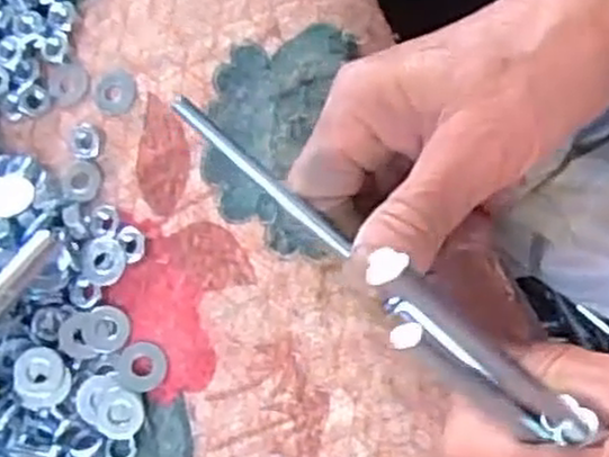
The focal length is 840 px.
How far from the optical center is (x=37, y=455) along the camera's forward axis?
317 mm

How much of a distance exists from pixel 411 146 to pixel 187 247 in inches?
4.40

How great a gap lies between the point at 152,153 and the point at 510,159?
0.523 feet

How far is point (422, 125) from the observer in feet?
0.863

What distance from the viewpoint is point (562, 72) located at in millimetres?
241

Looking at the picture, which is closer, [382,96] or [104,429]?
[382,96]

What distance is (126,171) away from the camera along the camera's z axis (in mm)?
350

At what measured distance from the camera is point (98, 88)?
35.8 cm

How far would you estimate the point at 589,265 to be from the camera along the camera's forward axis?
487mm

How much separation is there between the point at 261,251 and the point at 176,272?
0.120 feet

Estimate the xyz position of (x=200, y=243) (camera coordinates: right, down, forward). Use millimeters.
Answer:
(-41, 6, 336)

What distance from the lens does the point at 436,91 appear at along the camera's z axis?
0.253 m

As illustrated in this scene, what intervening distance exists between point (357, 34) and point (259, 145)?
0.064 m

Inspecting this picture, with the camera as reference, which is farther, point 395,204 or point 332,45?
point 332,45

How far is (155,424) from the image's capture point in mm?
321

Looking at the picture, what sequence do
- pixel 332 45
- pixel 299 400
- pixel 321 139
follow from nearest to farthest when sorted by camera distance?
pixel 321 139 → pixel 299 400 → pixel 332 45

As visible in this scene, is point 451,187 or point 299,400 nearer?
point 451,187

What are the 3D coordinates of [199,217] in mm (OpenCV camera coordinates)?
(-42, -4, 337)

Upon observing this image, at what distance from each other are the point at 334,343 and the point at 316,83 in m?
0.104

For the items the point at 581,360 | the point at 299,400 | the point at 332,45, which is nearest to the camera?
the point at 581,360

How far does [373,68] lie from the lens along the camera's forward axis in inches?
10.36

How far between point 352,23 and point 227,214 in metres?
0.097

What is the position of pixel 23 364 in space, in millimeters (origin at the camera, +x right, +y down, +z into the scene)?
(-108, 52, 322)
